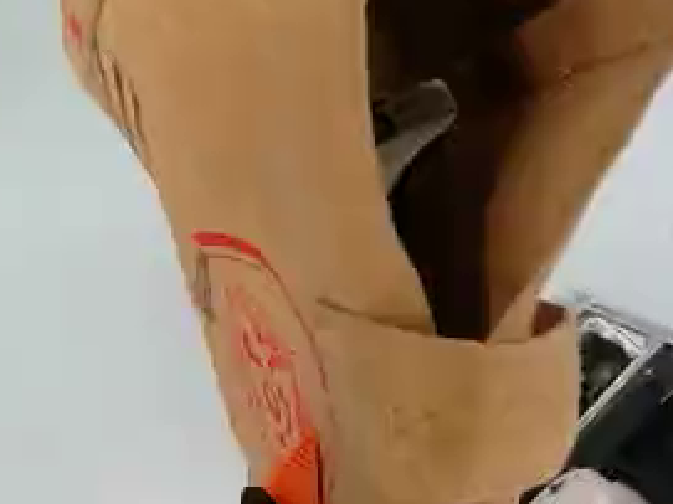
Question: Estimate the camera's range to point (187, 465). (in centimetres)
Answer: 105.2 cm from the camera.

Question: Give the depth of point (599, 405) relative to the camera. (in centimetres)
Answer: Looks like 77.2 cm.

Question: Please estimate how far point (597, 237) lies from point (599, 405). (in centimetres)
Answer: Estimated: 38.4 cm.

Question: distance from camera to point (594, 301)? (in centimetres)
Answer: 106.1 cm or so.

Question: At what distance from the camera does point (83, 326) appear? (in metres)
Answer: Looks like 1.013 m.

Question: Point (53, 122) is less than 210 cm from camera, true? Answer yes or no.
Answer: yes

